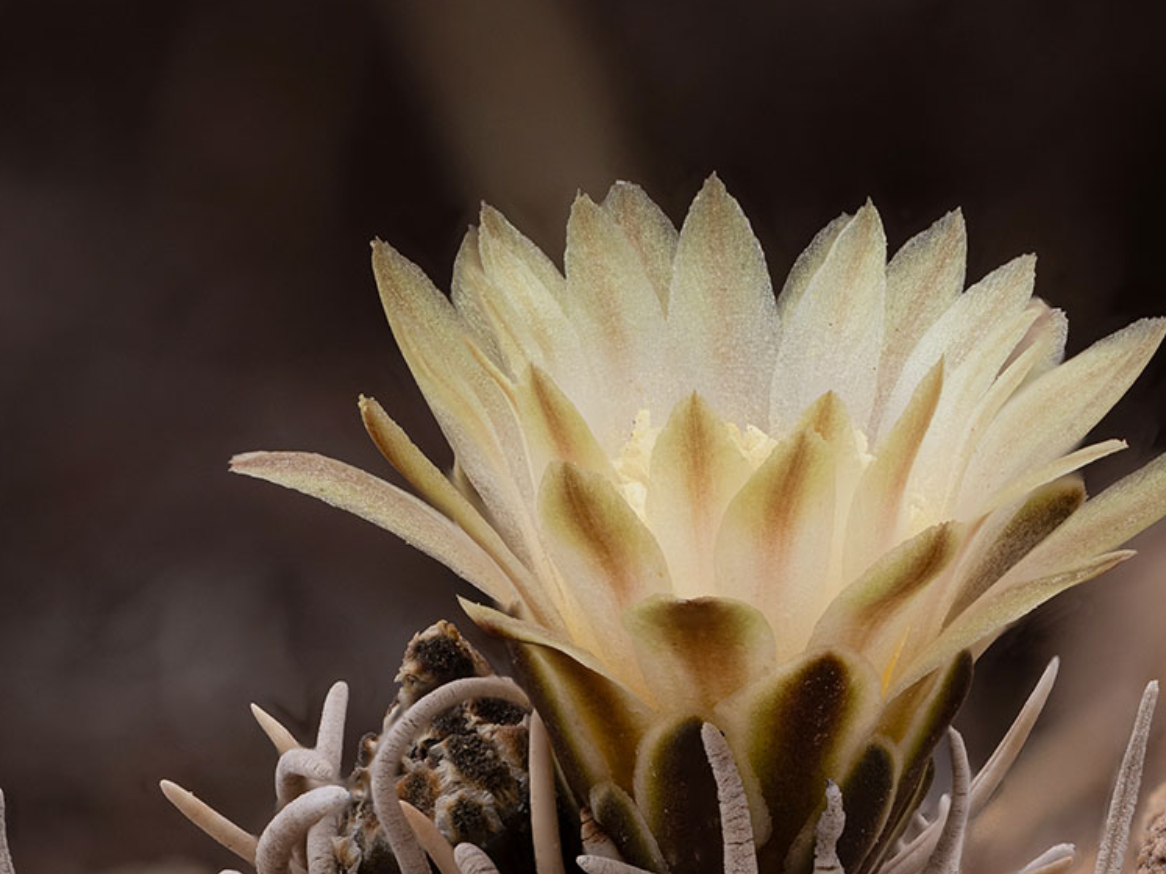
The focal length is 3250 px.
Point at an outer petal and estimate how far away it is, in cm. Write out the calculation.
Pixel: (459, 392)
Edges: (383, 244), (531, 551)
Span in pixels = sqrt((531 - 383)^2 + (551 - 244)^2) = 341 px
Physical span: about 1.3 cm
Depth = focal length * physical span / span in pixels = 3250 * 1.3 / 341 = 12.4 cm
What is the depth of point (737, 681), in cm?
12.0
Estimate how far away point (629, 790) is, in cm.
12.6
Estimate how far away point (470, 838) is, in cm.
13.2
